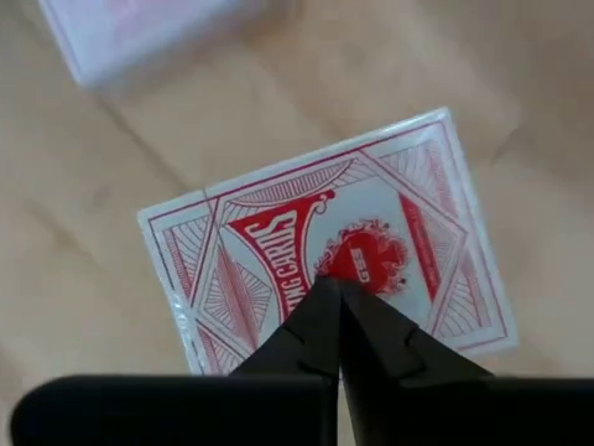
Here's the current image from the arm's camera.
Ranking the point at (357, 314) and the point at (279, 312) by distance from the camera, which comes out farther?
[A] the point at (279, 312) [B] the point at (357, 314)
A
Ranking the point at (236, 279) and the point at (109, 390) by distance from the camera, which comes out farther?
[A] the point at (236, 279) [B] the point at (109, 390)
A
What's the camera depth reading for the point at (275, 131)?
[A] 22.1 cm [B] 37.8 cm [C] 12.9 cm
C
distance camera the point at (177, 72)
[A] 23.1 cm [B] 13.1 cm [C] 40.6 cm [D] 7.5 cm
B
What distance is the point at (584, 262) from the camera at?
[A] 5.5 cm [B] 26.3 cm [C] 12.0 cm [D] 2.5 cm
C
In three-dimensional space, how far apart are the point at (109, 390) and the point at (177, 72)?
[A] 6.5 cm [B] 3.6 cm [C] 11.8 cm
C
